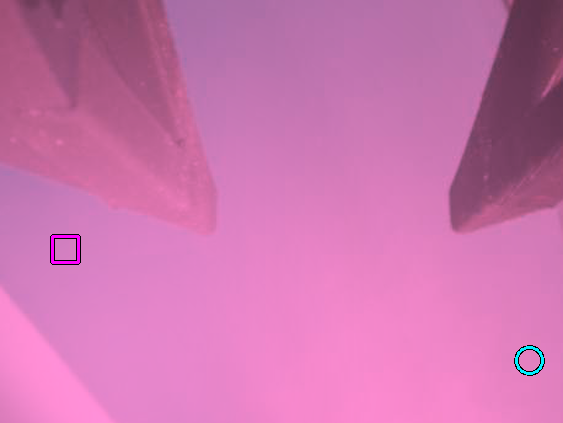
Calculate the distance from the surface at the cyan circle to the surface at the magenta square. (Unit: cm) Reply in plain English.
Straight line: 30.1 centimeters.

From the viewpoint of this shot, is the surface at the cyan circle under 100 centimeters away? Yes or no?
yes

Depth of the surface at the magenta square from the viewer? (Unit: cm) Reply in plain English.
I'd estimate 49.4 centimeters.

